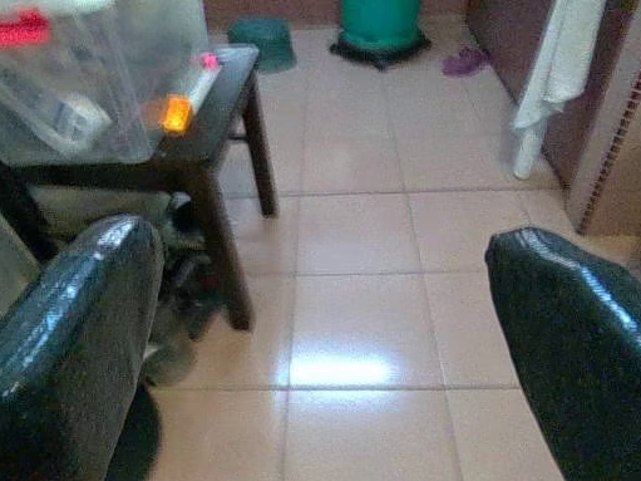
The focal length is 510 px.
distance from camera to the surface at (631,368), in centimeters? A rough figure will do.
Maybe 6 centimeters.
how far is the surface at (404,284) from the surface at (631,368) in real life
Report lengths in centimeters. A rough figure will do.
About 99 centimeters apart.
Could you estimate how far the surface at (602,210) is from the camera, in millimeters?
Roughly 1061 millimeters from the viewpoint.
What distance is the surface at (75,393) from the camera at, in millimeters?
Around 64 millimeters.
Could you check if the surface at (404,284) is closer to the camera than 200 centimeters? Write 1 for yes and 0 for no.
1
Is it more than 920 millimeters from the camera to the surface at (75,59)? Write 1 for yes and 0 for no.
0
